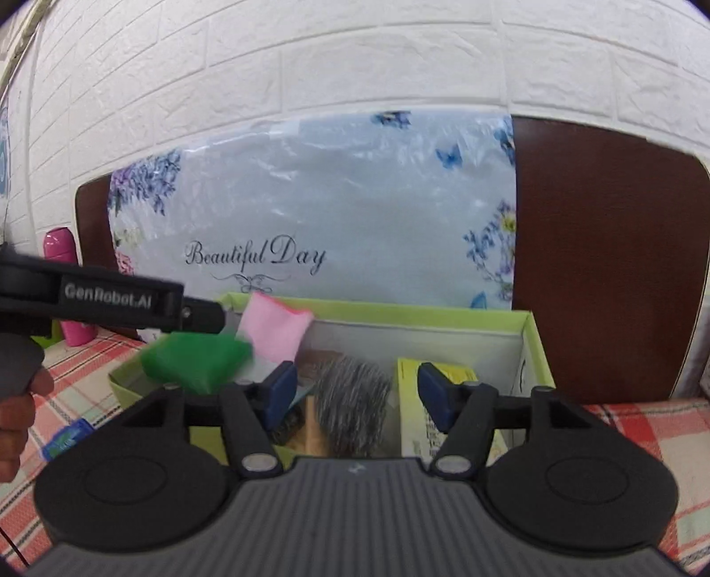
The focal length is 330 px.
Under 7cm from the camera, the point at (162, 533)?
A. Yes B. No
A
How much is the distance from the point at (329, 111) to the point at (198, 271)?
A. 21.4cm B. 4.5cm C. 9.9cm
A
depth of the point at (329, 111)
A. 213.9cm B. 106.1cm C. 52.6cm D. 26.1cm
D
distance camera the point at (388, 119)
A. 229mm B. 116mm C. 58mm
A
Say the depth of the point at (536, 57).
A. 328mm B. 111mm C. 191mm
C
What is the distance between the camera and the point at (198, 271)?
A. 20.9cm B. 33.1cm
B
